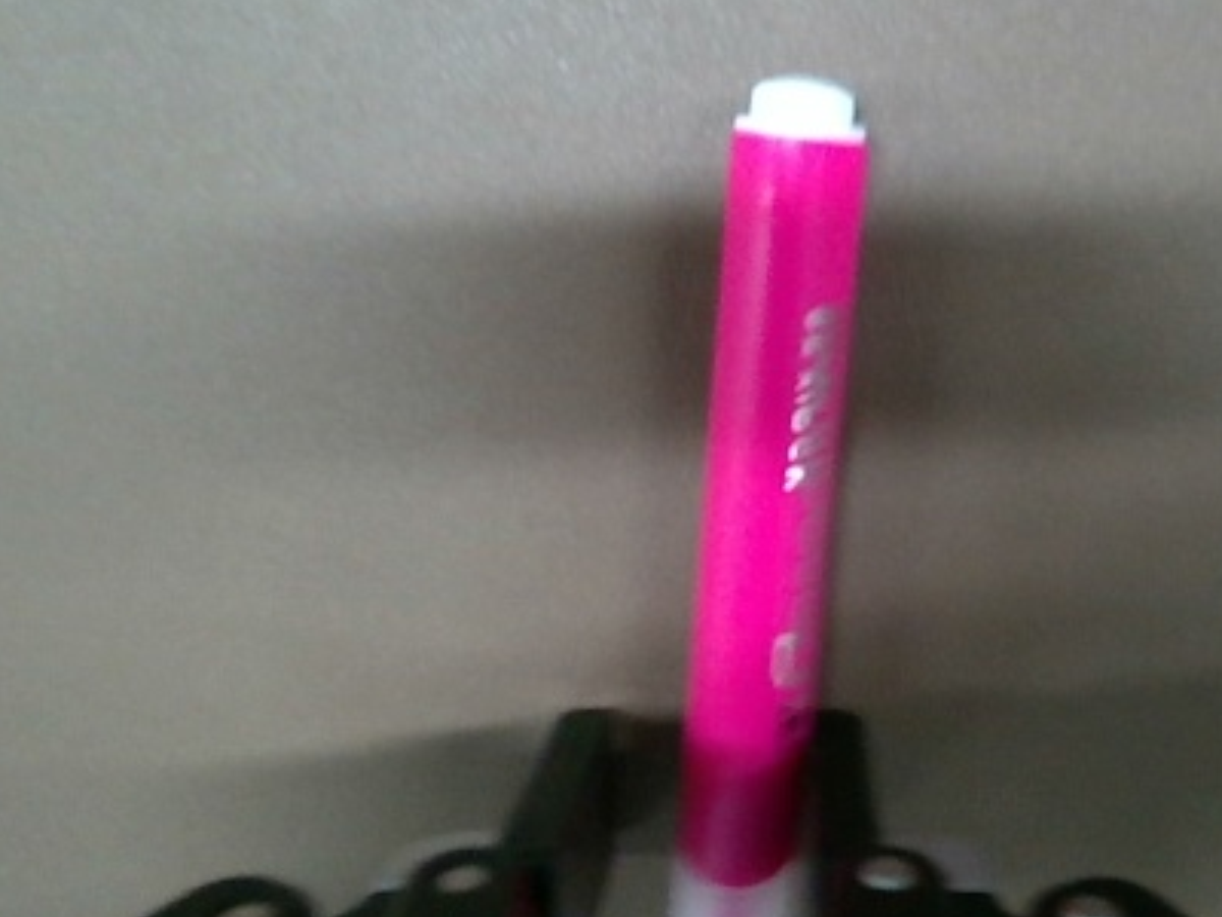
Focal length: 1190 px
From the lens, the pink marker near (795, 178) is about 4.6 inches away.
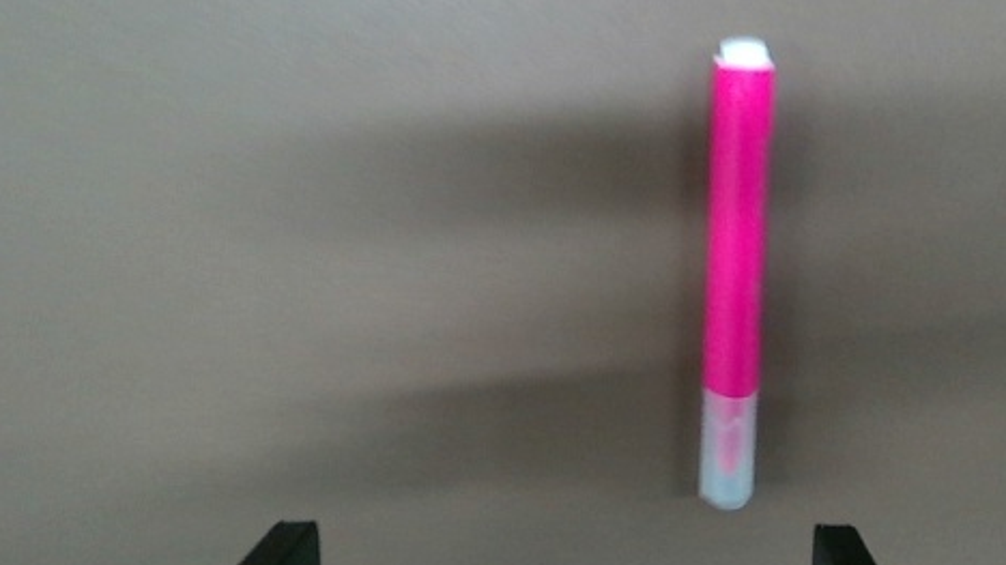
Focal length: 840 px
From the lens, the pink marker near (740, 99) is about 8.4 inches away.
